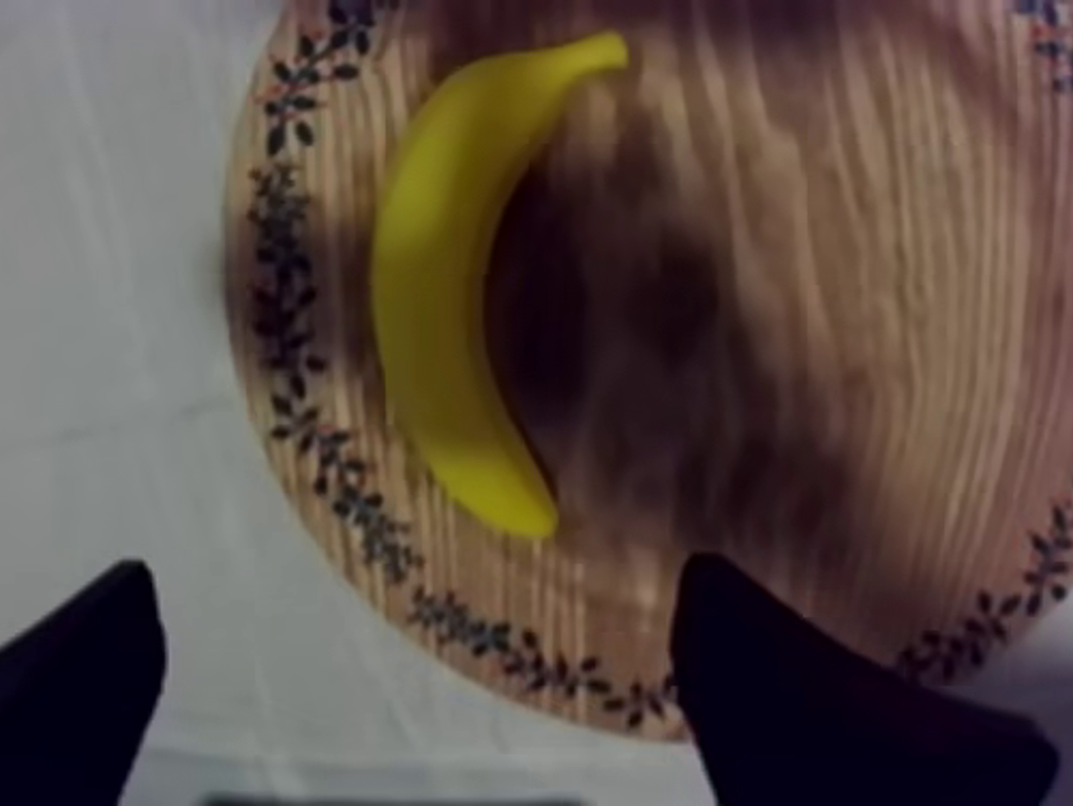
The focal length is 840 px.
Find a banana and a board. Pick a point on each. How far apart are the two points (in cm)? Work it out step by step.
Banana: at (446, 301), depth ≈ 22.3 cm
Board: at (821, 322), depth ≈ 22.4 cm
Offset in the image plane ≈ 10.9 cm
Depth offset = 22.4 − 22.3 = 0.1 cm
Straight-line distance = √(offset in the image plane² + depth offset²) = √(10.9² + 0.1²) = 10.9 cm
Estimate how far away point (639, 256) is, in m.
0.234
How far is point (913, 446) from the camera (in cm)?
22.6
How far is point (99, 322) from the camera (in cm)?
30.1
